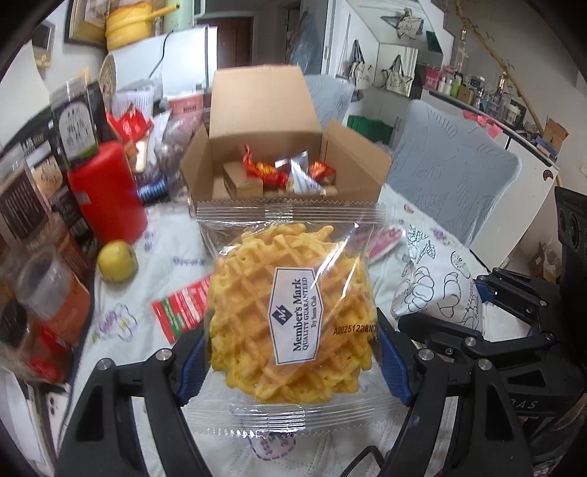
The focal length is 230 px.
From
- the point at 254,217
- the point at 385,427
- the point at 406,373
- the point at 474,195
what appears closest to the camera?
the point at 406,373

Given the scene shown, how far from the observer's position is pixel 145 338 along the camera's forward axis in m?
0.191

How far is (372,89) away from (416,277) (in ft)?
8.019

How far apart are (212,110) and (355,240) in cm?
43.8

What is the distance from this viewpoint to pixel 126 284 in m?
0.236

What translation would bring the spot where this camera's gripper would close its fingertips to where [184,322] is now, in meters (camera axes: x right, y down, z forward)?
(-0.113, 0.043, 0.077)

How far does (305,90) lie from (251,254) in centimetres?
50.8

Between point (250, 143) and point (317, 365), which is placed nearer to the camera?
point (317, 365)

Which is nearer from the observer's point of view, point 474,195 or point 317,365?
point 317,365

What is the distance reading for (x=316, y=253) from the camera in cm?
10.2

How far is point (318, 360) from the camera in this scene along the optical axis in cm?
8.1

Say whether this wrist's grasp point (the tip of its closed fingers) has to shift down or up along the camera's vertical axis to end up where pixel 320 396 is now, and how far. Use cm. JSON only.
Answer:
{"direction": "down", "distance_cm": 2.6}

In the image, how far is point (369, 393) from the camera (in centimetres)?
17.4

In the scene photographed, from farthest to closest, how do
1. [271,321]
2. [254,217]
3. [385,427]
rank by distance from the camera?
[385,427] → [254,217] → [271,321]

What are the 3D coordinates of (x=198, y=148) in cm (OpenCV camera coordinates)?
(-13.3, -14.0, 27.6)

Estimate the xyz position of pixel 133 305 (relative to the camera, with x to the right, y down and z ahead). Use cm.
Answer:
(-18.5, 6.6, 20.9)

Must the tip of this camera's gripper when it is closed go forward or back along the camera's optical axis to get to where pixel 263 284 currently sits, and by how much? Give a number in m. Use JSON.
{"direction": "back", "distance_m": 0.039}

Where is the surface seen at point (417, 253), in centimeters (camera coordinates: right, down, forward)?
(7.9, 0.3, 12.7)

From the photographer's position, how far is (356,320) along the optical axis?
9.2 centimetres

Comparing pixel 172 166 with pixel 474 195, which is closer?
pixel 172 166

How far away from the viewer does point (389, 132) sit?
1.938m

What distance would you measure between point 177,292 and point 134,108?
49.1 cm

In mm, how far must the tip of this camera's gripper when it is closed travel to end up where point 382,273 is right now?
189

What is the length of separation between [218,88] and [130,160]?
0.256 metres

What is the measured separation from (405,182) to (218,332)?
758 millimetres

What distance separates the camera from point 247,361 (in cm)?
7.8

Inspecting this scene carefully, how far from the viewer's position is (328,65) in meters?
1.456
